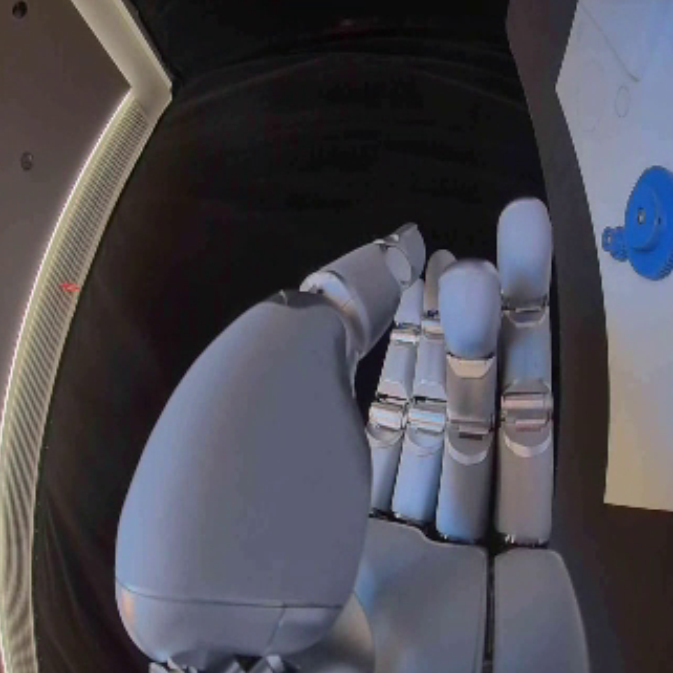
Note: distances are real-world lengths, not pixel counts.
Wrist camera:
Going straight from point (349, 231) to point (124, 143) covers 50.3 in.
Looking through the camera, point (112, 210) is about 42.7 in away.
Point (349, 231) has a depth from the camera of 29.0 in.
In camera coordinates, point (160, 158) has a depth of 42.4 in.
Comparing point (126, 458) and point (124, 143), the smaller distance from the camera belongs to point (126, 458).
A string stretched from point (112, 210) to point (87, 411) would measure 30.6 in.
The z-distance from the camera to point (456, 91) is 31.0 in.
The range from the camera to point (87, 411) is 32.2 in.
